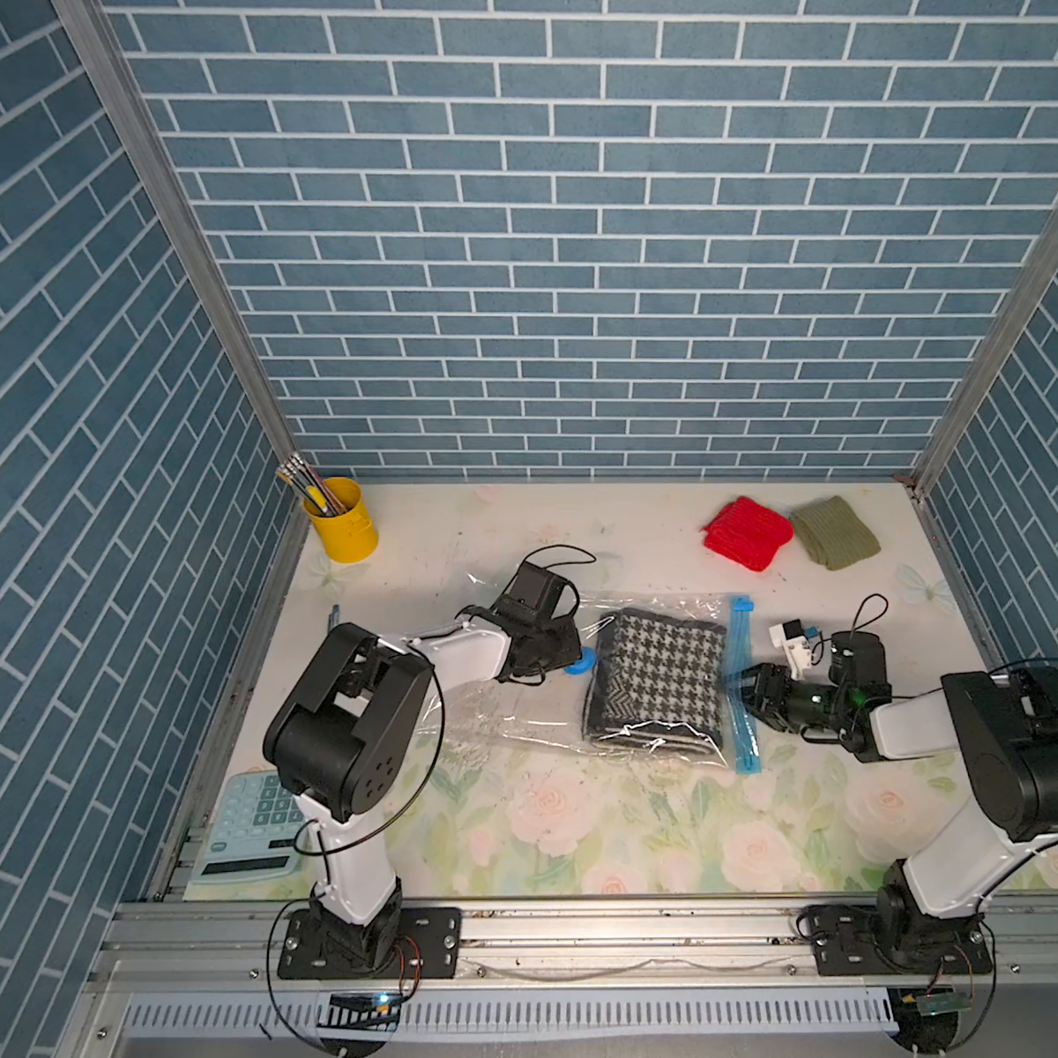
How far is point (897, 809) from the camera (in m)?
0.857
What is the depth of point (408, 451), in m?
1.223
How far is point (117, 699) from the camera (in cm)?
76.9
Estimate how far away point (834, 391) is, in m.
1.114
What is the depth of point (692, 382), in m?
1.096
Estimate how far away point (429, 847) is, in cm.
82.2
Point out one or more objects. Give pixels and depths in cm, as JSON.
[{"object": "olive green knitted scarf", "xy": [830, 530], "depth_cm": 110.1}, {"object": "red knitted scarf", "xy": [748, 533], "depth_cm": 110.1}, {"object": "pencils in cup", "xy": [298, 472], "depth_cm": 102.1}, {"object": "yellow pencil cup", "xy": [350, 537], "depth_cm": 105.5}]
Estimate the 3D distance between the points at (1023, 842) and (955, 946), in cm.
27.8
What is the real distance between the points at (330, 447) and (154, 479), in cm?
39.0
